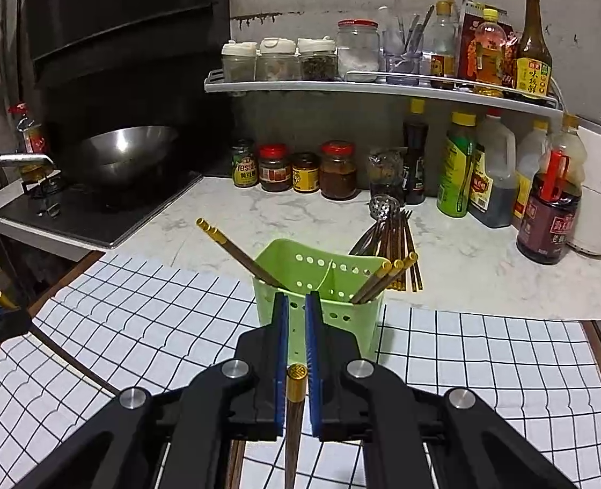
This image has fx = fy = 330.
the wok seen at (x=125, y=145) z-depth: 87.2 centimetres.
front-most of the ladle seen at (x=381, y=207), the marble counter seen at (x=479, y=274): The marble counter.
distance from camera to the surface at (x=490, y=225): 67.6 centimetres.
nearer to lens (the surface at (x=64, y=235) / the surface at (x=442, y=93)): The surface at (x=442, y=93).
